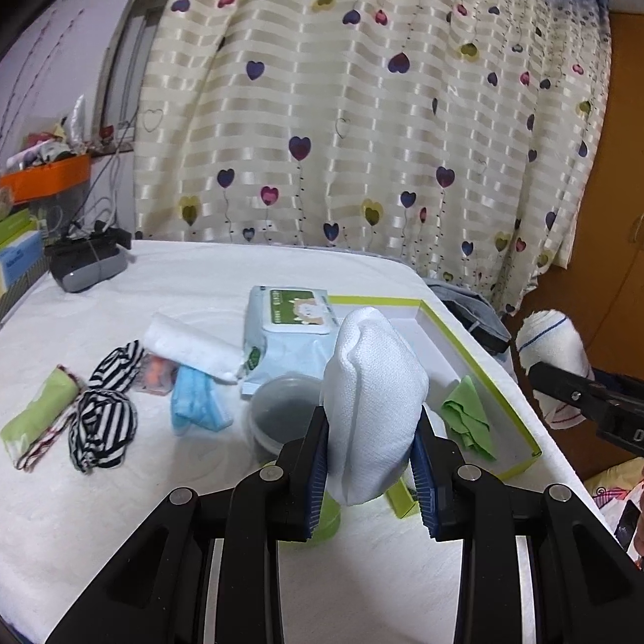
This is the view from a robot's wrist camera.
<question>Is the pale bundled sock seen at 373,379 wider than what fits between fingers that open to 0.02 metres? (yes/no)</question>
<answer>Yes</answer>
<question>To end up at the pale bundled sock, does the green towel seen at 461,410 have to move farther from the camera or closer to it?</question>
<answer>Closer</answer>
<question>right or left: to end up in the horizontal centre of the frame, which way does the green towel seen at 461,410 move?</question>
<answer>Left</answer>
